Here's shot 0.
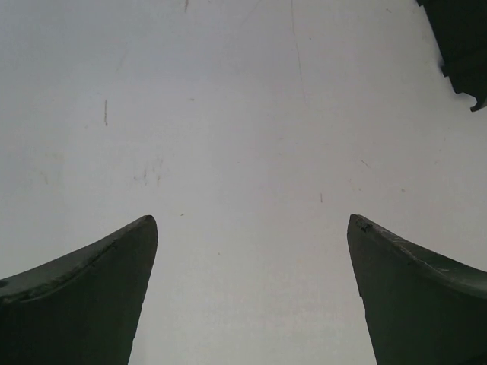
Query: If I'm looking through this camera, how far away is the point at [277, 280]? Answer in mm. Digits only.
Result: 357
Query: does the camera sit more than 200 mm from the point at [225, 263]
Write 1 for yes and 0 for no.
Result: 1
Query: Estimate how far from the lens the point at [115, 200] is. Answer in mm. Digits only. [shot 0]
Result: 326
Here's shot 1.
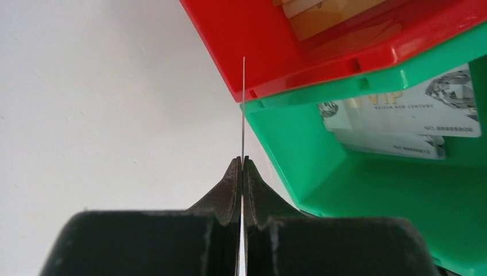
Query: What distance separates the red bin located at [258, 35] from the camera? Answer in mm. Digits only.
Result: 211
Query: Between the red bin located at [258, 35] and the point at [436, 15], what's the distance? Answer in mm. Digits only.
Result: 142
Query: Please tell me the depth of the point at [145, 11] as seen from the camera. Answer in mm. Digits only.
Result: 233
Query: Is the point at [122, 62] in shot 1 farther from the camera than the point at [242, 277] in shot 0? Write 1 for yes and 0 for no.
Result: 0
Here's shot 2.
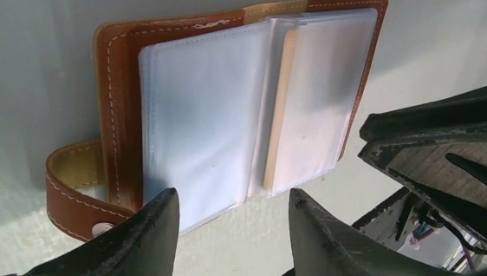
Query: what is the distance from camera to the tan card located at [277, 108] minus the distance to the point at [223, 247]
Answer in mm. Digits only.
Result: -50
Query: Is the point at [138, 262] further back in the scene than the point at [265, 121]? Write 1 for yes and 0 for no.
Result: 0
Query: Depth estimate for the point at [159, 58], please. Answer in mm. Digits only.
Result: 120
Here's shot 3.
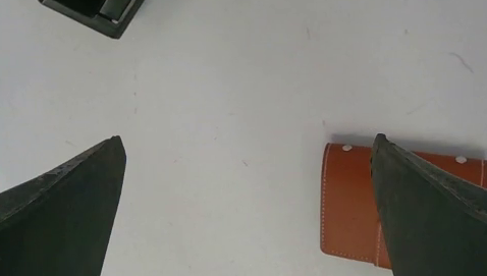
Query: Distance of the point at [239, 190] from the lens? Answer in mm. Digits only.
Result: 369
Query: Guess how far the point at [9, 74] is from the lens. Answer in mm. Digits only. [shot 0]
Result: 310
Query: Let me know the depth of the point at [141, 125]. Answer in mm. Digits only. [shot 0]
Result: 331
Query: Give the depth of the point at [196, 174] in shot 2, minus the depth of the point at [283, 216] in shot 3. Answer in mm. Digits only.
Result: -195
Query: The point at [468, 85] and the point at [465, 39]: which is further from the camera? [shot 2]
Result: point at [468, 85]
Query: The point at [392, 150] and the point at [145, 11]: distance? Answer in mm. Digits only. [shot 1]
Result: 250
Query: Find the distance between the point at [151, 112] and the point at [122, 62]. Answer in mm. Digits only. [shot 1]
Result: 58
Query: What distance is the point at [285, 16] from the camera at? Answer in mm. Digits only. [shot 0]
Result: 356
